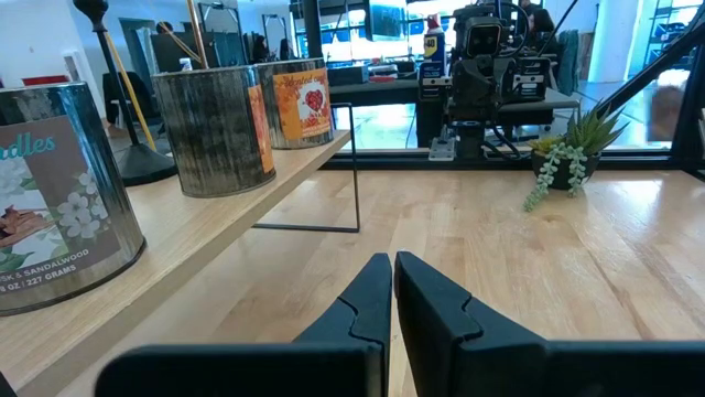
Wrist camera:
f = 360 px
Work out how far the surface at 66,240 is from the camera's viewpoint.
0.152 metres
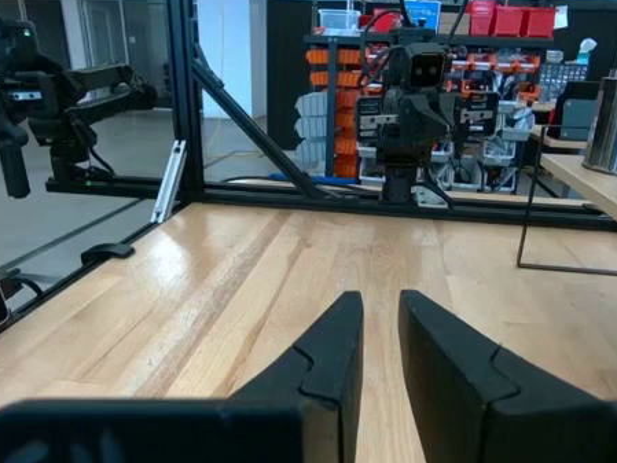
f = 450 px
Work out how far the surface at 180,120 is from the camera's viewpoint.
0.751 metres
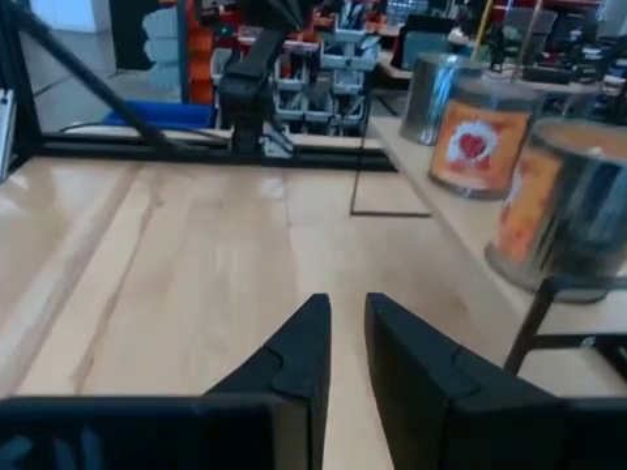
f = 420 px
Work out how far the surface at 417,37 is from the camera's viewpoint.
2.312 metres
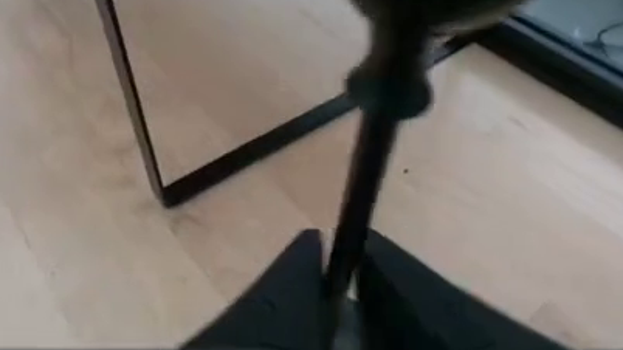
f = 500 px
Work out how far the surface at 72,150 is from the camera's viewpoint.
0.223 metres
